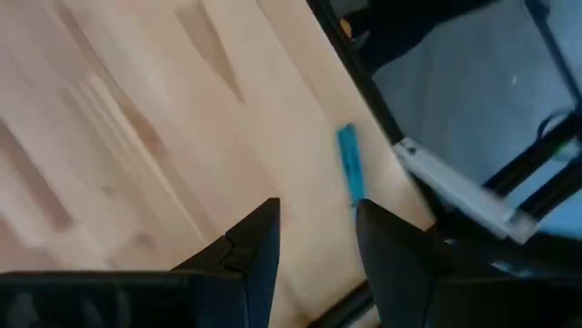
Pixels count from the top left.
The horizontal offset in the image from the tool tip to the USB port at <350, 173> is 5.2 cm to the right.
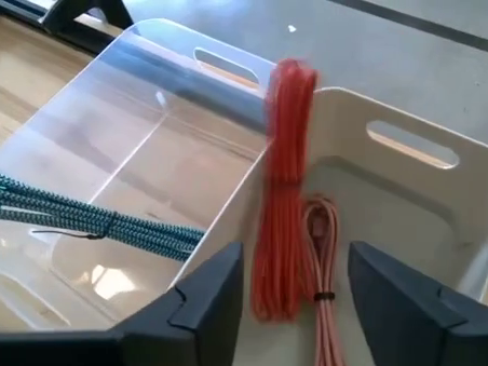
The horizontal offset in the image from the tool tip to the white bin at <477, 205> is 12.0 cm to the right.
